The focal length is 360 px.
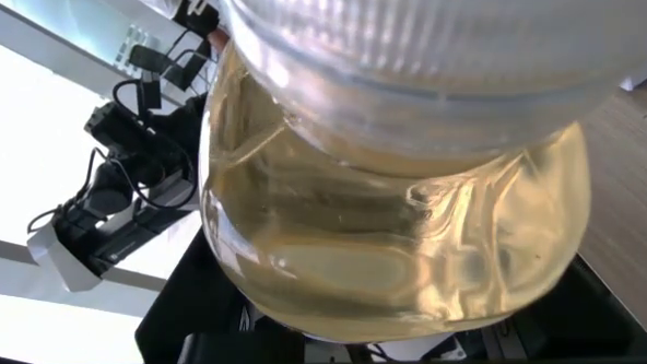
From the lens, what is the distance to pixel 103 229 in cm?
59.6

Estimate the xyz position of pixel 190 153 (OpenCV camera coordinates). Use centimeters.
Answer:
(-20.2, -4.4, 54.4)

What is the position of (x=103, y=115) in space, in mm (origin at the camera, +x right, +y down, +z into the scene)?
(-309, -94, 497)

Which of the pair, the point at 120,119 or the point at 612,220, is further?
the point at 120,119

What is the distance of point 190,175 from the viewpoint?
55.2 centimetres

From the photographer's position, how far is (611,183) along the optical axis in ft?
1.148

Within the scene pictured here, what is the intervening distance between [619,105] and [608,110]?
0.010 m

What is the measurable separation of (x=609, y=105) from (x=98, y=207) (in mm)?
694

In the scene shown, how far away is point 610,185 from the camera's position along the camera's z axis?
350 millimetres

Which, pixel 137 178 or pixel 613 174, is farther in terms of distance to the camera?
pixel 137 178

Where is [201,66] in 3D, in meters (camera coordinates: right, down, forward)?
(-1.406, -1.342, 4.100)

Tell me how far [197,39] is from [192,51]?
21.6cm

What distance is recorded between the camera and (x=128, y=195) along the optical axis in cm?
55.5

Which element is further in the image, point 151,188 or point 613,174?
point 151,188

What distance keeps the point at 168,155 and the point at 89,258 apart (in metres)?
0.238

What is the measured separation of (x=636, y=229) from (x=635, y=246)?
0.016 metres

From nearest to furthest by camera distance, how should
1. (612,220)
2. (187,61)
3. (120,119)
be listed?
1. (612,220)
2. (120,119)
3. (187,61)

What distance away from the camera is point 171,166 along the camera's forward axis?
54.6cm

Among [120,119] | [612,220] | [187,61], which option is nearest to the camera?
[612,220]

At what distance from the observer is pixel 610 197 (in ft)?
1.134

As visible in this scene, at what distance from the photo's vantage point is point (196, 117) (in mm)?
544

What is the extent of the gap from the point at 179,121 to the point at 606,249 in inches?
21.35

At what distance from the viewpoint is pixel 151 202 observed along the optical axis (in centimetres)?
54.0
